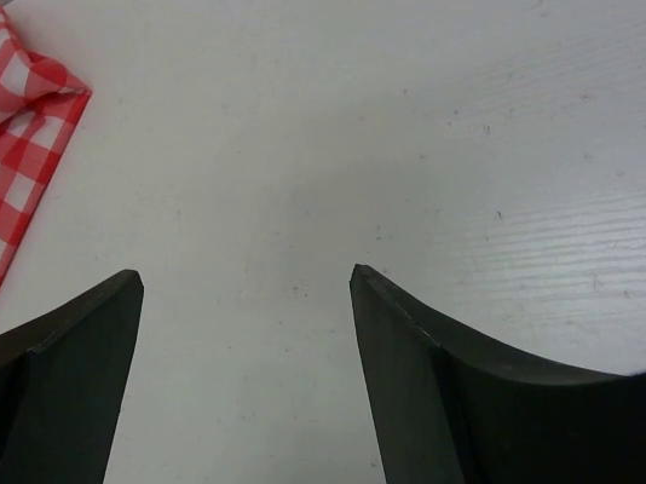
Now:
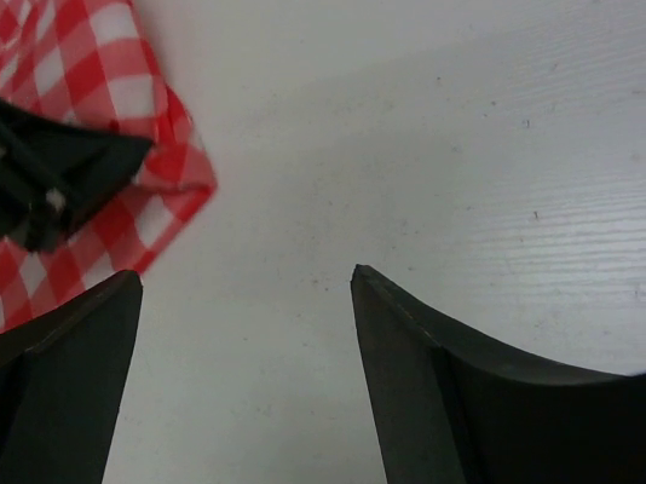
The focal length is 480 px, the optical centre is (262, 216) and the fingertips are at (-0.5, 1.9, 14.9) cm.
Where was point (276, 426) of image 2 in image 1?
[261, 433]
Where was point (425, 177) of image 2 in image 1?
[395, 183]
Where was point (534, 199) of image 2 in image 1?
[497, 199]
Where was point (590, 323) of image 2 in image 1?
[554, 315]
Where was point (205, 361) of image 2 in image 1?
[189, 371]
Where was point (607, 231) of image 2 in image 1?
[566, 226]
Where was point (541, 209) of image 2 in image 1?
[504, 209]
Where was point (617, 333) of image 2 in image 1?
[579, 322]
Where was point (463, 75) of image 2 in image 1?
[427, 87]
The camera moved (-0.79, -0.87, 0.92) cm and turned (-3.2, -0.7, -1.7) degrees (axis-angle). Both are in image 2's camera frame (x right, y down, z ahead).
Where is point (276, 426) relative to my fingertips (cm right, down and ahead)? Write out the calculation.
Match in image 1: (261, 433)
Lens distortion: small
With the camera's turn undone = (261, 433) rotated by (3.2, 0.7, 1.7) degrees = (261, 401)
Parallax in y = 401 - 426 = -25 px
Pixels from centre = 401 - 216 = 185 px
Depth = (focal length * move down - pixels from centre * move ahead) / parallax = (480 * (-0.87) - 185 * 0.92) / (-25) = (-417.6 - 170.2) / (-25) = -587.8 / (-25) = 23.5 cm
Right of the camera = (x - centre x) * depth / focal length = (276 - 262) * 23.5 / 480 = 0.7 cm
Down from the camera = (y - centre y) * depth / focal length = (426 - 216) * 23.5 / 480 = 10.3 cm
Offset = (right, down, depth) - fingertips = (0.7, 10.3, 23.5) - (-0.5, 1.9, 14.9) = (1.2, 8.4, 8.6) cm
Is that point where the fingertips would close? no
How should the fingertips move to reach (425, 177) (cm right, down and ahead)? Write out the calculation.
Match in image 1: (395, 183)
Lens distortion: small
With the camera's turn undone = (395, 183) rotated by (3.2, 0.7, 1.7) degrees = (403, 160)
Parallax in x = 403 - 425 = -22 px
Pixels from centre = 403 - 262 = 141 px
Depth = (focal length * move right - pixels from centre * move ahead) / parallax = (480 * (-0.79) - 141 * 0.92) / (-22) = (-379.2 - 129.72) / (-22) = -508.92 / (-22) = 23.1 cm
Right of the camera = (x - centre x) * depth / focal length = (425 - 262) * 23.1 / 480 = 7.8 cm
Down from the camera = (y - centre y) * depth / focal length = (177 - 216) * 23.1 / 480 = -1.9 cm
Offset = (right, down, depth) - fingertips = (7.8, -1.9, 23.1) - (-0.5, 1.9, 14.9) = (8.3, -3.8, 8.2) cm
Is that point where the fingertips would close? no
